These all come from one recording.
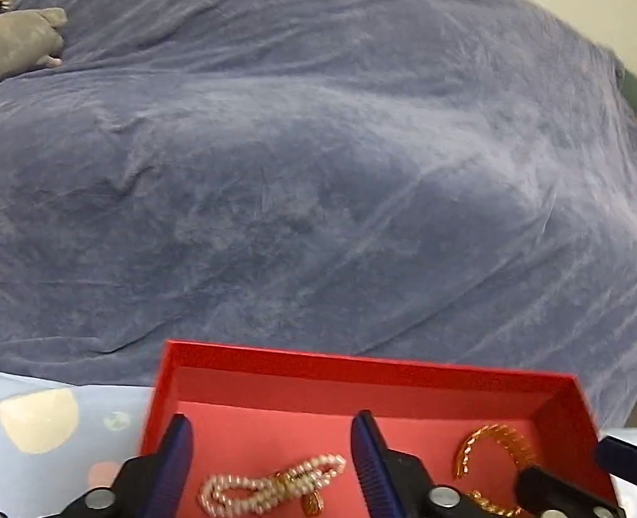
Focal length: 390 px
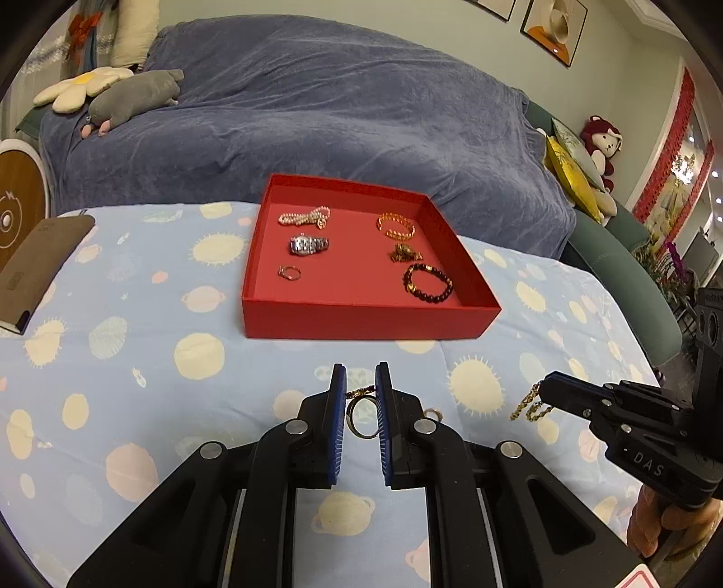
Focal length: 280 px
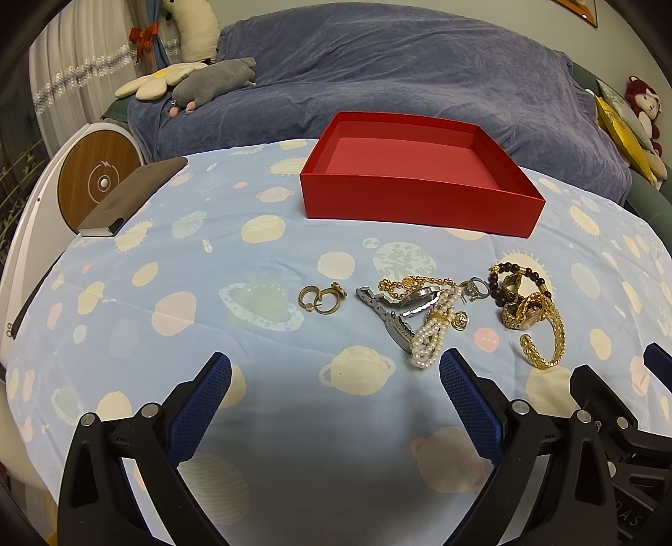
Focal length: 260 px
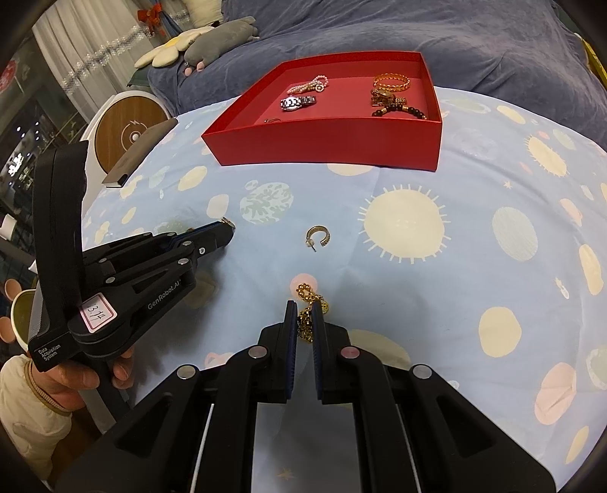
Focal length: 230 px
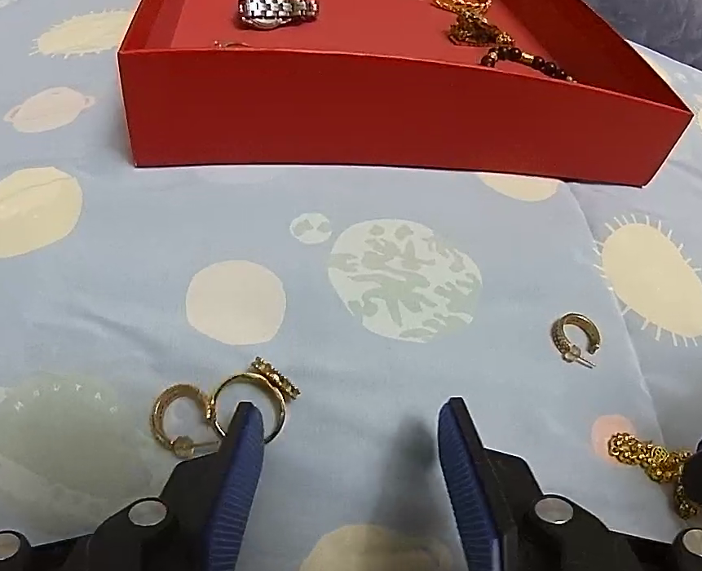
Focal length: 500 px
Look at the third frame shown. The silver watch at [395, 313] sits 7.0 inches from the camera.
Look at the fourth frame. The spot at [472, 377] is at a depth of 3.7 inches.
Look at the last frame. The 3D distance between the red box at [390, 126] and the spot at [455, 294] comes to 2.6 inches.
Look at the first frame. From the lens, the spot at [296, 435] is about 7.4 inches away.
